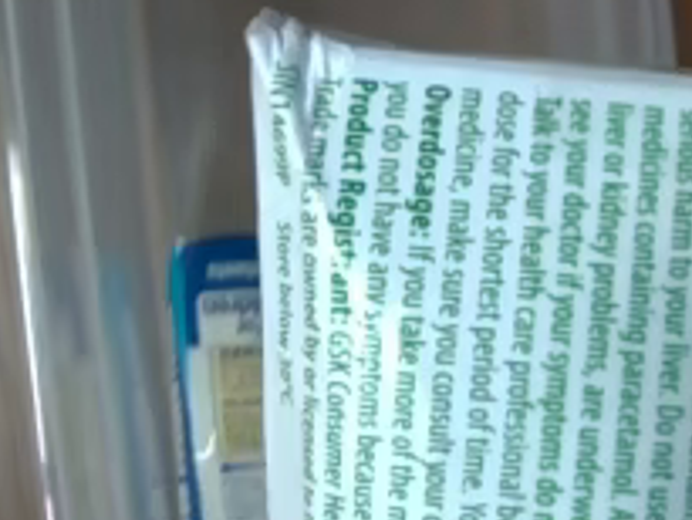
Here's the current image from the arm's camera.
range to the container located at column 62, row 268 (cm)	32.1
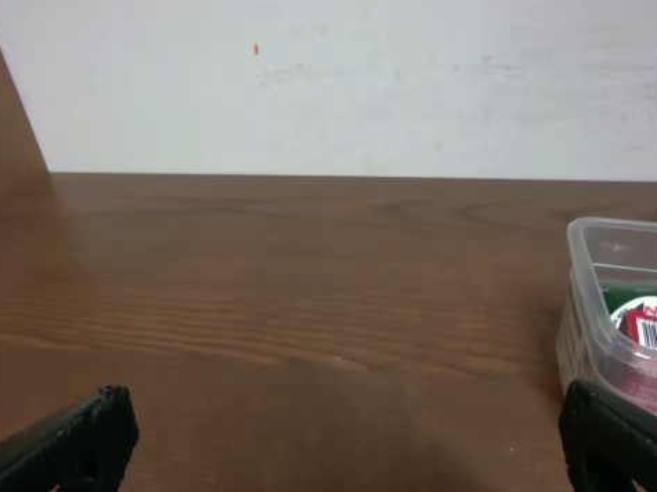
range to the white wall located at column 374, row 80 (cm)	55.5
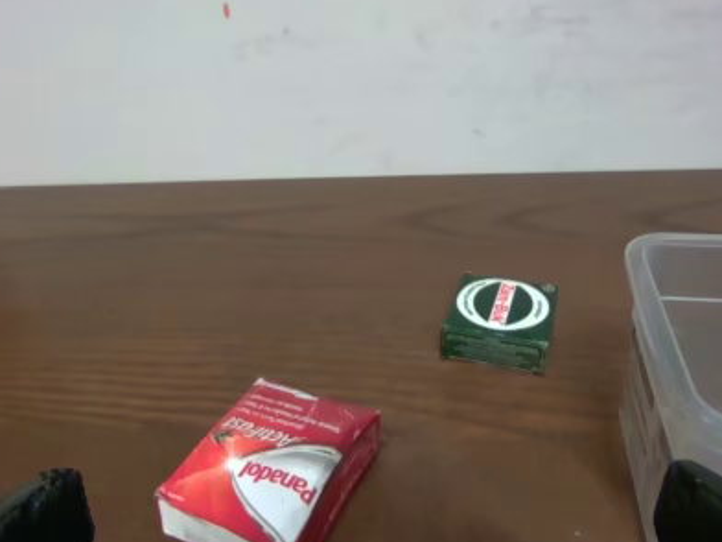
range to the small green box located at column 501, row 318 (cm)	35.7
